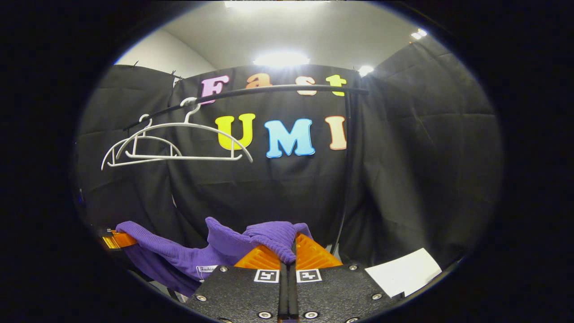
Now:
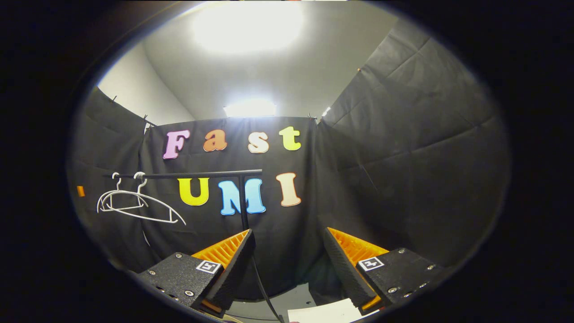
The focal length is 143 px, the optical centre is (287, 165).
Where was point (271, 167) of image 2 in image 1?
[319, 109]
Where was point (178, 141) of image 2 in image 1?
[216, 86]
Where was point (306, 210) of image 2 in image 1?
[351, 158]
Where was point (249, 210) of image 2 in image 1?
[297, 151]
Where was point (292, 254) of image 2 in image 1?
[334, 202]
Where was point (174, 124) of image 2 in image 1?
[208, 73]
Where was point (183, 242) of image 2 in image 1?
[219, 196]
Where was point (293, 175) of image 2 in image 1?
[342, 119]
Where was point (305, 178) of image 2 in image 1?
[352, 125]
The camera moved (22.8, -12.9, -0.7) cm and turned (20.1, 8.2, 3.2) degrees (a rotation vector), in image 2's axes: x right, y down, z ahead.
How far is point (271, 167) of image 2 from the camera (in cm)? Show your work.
Same point in image 1: (319, 109)
Lens distortion: too large to triangulate
Depth by eye ≈ 121.9 cm
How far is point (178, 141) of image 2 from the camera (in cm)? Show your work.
Same point in image 1: (216, 86)
Lens distortion: too large to triangulate
Depth by eye ≈ 112.1 cm
